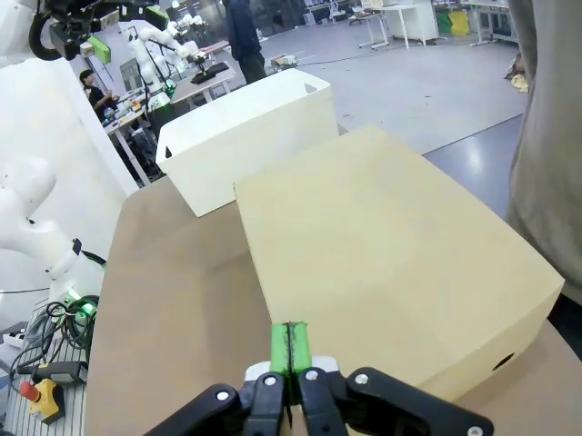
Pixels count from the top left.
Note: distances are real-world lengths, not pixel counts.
Distance of the spot at pixel (x=427, y=356) relative to the spot at pixel (x=350, y=136)?
=> 32.1 centimetres
What's the distance to the spot at pixel (x=546, y=225) from the camera position?
=> 36.2 centimetres
please estimate depth for the spot at pixel (x=350, y=136)
=> 43.7 centimetres
